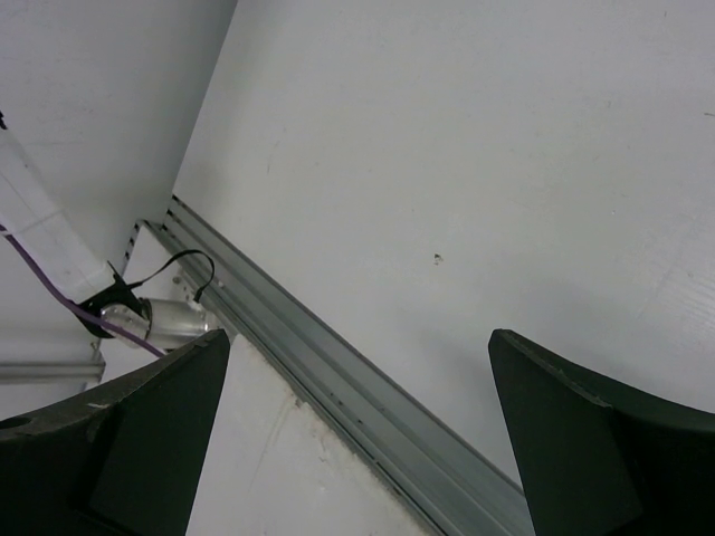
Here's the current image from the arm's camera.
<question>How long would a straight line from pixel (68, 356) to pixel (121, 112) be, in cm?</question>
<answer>47.7cm</answer>
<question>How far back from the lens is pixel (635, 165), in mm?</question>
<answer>Its depth is about 289mm.</answer>
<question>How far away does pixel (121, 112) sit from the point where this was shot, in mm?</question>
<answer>That's 741mm.</answer>
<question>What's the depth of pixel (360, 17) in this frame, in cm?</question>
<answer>50.3cm or so.</answer>
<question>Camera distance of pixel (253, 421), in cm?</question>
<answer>I'd estimate 50.8cm.</answer>
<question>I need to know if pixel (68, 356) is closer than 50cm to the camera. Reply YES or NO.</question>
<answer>NO</answer>
